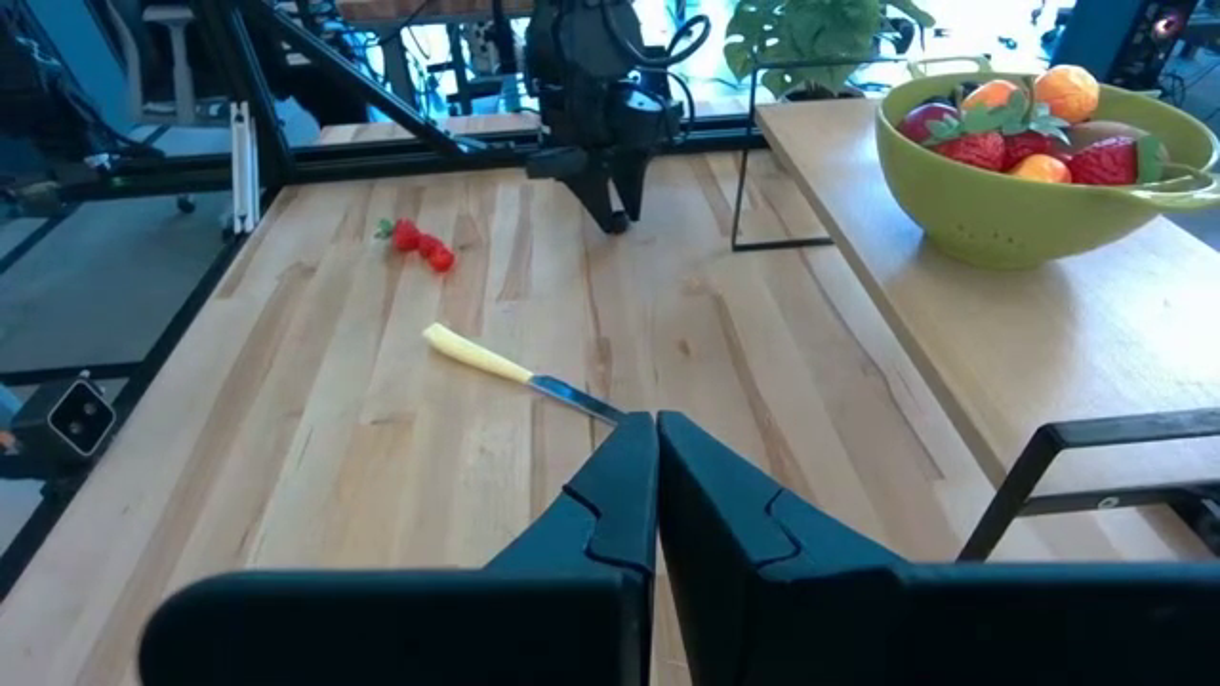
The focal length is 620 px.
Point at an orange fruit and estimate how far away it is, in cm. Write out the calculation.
Position in the image: (1064, 86)
Edge pixels: (1047, 73), (1092, 112)
Span in pixels = sqrt((1092 - 1047)^2 + (112 - 73)^2) = 60 px
Actual span ≈ 2.8 cm
Distance from the camera = focal length * actual span / span in pixels = 620 * 2.8 / 60 = 28.9 cm
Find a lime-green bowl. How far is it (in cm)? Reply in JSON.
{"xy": [1005, 221], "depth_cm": 29.2}
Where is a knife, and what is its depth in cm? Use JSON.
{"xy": [460, 349], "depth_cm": 51.1}
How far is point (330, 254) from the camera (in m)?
0.65
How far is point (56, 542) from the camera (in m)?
0.40
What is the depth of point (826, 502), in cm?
40.0
